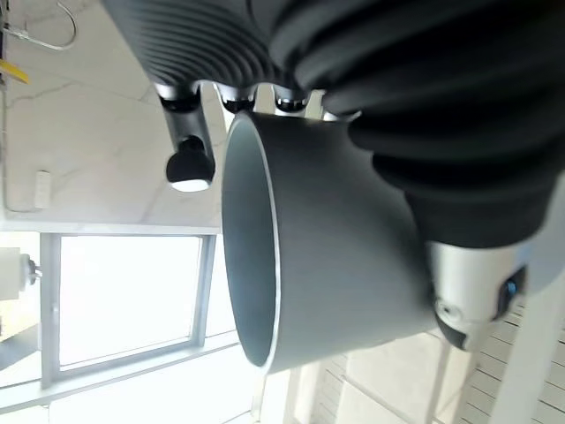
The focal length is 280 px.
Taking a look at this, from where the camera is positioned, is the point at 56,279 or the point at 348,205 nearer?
the point at 348,205

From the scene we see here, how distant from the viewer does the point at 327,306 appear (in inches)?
3.37

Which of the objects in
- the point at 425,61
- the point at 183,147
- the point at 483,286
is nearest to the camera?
the point at 425,61

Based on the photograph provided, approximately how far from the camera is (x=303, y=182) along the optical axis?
0.084m

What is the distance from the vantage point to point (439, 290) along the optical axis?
0.082 metres

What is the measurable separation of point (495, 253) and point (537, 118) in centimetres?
3.5

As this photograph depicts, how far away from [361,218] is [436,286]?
0.098 feet

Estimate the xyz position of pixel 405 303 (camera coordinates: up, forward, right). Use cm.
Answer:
(-2.4, 8.8, 3.8)

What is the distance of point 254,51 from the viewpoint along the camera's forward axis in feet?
0.235

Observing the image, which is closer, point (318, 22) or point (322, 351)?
point (318, 22)

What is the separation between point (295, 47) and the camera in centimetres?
5.8

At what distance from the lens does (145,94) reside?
181.0 cm

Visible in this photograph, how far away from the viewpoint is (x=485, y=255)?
0.068 m

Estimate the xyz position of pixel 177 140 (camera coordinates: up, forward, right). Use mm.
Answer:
(38, 121, -48)

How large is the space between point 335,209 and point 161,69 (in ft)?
0.216

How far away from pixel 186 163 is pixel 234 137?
0.024 metres

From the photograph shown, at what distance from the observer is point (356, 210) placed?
0.085 m

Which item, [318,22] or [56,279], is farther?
[56,279]

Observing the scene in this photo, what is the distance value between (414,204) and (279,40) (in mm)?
49

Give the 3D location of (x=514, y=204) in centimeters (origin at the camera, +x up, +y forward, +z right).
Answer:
(0.5, 5.8, 4.7)

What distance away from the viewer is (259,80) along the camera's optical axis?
0.085 metres

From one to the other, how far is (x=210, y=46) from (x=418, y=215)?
0.069 metres

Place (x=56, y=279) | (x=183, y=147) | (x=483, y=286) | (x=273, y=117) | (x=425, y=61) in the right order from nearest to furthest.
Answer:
(x=425, y=61), (x=483, y=286), (x=273, y=117), (x=183, y=147), (x=56, y=279)
